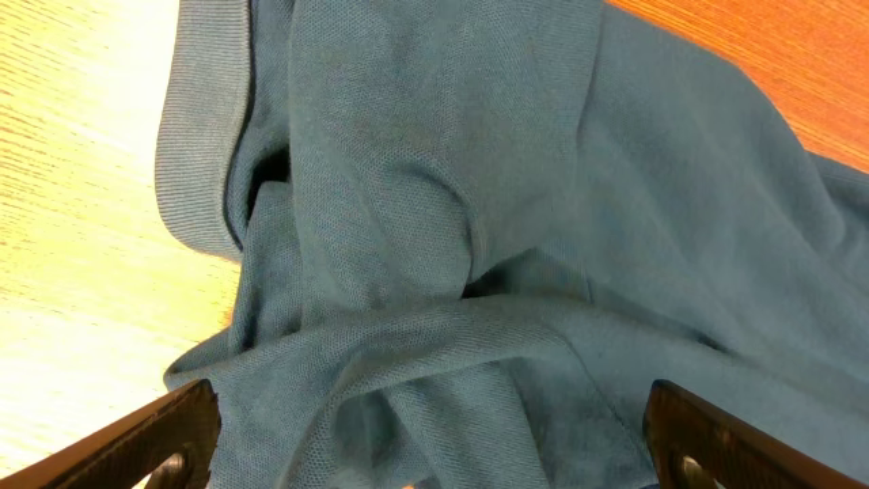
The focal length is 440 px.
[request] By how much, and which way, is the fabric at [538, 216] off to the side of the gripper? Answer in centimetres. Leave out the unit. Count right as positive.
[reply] +4.4
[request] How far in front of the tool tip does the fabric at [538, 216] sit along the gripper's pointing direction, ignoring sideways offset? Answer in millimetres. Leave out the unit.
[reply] 102
